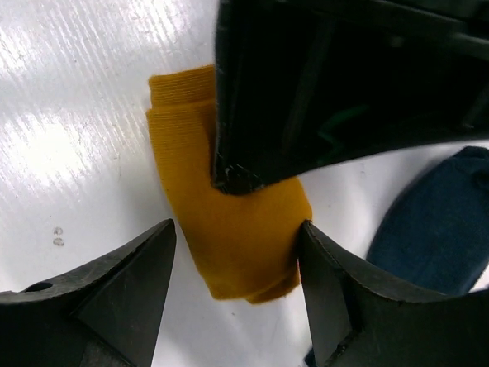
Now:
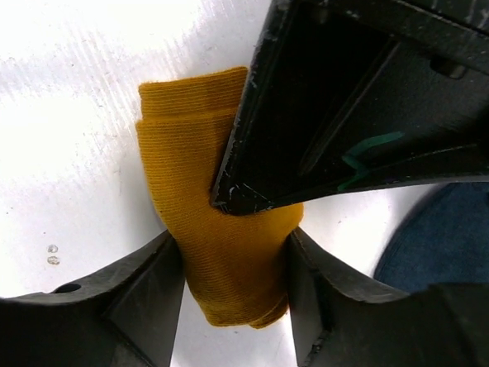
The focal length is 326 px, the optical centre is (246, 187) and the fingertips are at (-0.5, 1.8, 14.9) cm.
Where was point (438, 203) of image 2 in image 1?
[424, 186]
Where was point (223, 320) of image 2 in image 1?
[222, 294]
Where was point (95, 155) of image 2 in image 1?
[96, 143]
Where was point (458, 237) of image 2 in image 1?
[446, 220]
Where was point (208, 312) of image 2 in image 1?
[208, 284]
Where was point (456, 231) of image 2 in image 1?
[444, 213]
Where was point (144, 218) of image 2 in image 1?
[143, 201]
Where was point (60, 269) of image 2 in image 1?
[65, 251]
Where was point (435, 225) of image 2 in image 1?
[423, 207]
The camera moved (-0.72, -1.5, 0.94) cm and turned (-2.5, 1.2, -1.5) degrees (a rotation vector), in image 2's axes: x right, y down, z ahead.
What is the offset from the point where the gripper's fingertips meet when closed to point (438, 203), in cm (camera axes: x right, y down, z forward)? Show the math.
Match in image 1: (424, 186)
Lens distortion: small
Corrected for the turn = (424, 186) rotated by (2.5, -1.2, 1.5) degrees = (416, 176)
Disparity in y = 176 − 203 = -27 px
Pixels from centre = 176 − 187 = -11 px
Depth = (focal length × move down − pixels from centre × move ahead) ÷ disparity = (326 × (-1.5) − (-11) × 0.94) ÷ (-27) = (-489 − (-10.34)) ÷ (-27) = -478.66 ÷ (-27) = 17.7 cm
Right of the camera = (x − centre x) × depth ÷ focal length = (438 − 246) × 17.7 ÷ 326 = 10.4 cm
Down from the camera = (y − centre y) × depth ÷ focal length = (203 − 187) × 17.7 ÷ 326 = 0.9 cm
From the fingertips = (right, down, depth) − fingertips = (10.4, 0.9, 17.7) − (-0.5, 1.8, 14.9) = (10.9, -0.9, 2.8) cm
Between the fingers? no
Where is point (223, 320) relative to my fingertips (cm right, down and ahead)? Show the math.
Match in image 1: (222, 294)
Lens distortion: small
Corrected for the turn = (222, 294) rotated by (2.5, -1.2, 1.5) degrees = (213, 278)
Disparity in y = 278 − 320 = -42 px
Pixels from centre = 278 − 187 = 91 px
Depth = (focal length × move down − pixels from centre × move ahead) ÷ disparity = (326 × (-1.5) − 91 × 0.94) ÷ (-42) = (-489 − 85.54) ÷ (-42) = -574.54 ÷ (-42) = 13.7 cm
Right of the camera = (x − centre x) × depth ÷ focal length = (223 − 246) × 13.7 ÷ 326 = -1.0 cm
Down from the camera = (y − centre y) × depth ÷ focal length = (320 − 187) × 13.7 ÷ 326 = 5.6 cm
From the fingertips = (right, down, depth) − fingertips = (-1.0, 5.6, 13.7) − (-0.5, 1.8, 14.9) = (-0.5, 3.8, -1.2) cm
Between the fingers? maybe
